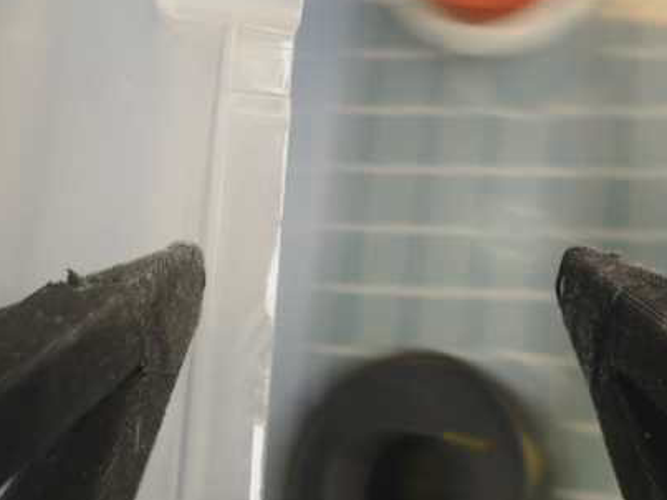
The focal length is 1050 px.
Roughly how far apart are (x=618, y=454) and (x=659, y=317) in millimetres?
26

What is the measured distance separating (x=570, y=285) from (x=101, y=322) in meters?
0.077

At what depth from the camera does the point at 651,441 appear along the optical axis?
0.442 feet

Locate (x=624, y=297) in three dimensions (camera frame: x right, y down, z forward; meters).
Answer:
(0.038, 0.006, 0.136)

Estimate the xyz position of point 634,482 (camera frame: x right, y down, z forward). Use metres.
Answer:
(0.039, 0.030, 0.135)

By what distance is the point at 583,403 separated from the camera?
32.8 centimetres

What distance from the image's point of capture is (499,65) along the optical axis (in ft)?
1.162

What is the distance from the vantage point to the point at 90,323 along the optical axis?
125 millimetres

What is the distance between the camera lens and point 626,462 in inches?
5.44

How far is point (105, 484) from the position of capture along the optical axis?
0.134 meters

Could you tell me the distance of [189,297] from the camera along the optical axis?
163 millimetres

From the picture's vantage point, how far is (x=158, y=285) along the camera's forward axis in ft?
0.482

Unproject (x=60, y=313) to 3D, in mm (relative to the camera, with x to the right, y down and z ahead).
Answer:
(-33, 8, 129)

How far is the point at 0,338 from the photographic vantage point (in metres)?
0.119
